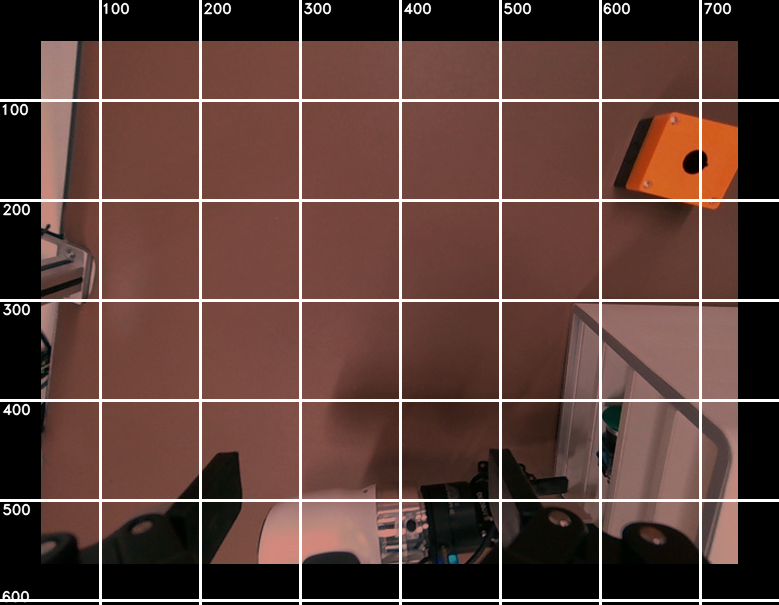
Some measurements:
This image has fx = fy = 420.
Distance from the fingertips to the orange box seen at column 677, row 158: 40.8cm.
